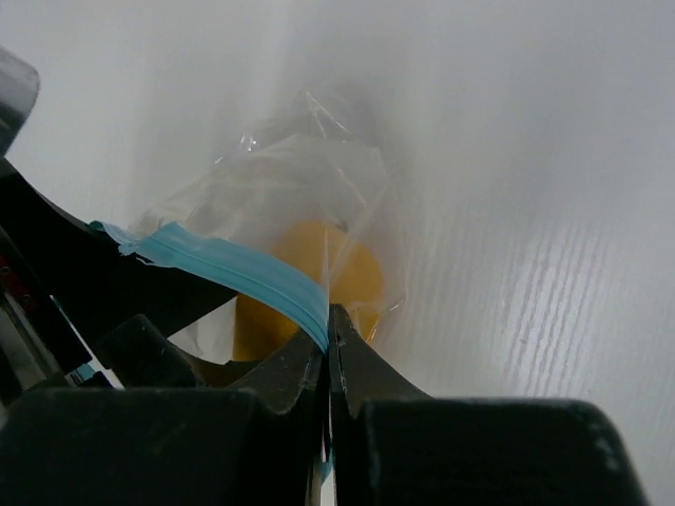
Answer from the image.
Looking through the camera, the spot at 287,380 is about 8.2 cm away.
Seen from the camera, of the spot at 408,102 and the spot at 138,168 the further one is the spot at 138,168.
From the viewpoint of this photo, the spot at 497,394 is 21.0 cm away.
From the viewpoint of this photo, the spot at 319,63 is 22.8 cm away.
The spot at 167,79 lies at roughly 25.3 cm from the camera.
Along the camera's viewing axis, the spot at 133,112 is 26.0 cm out.
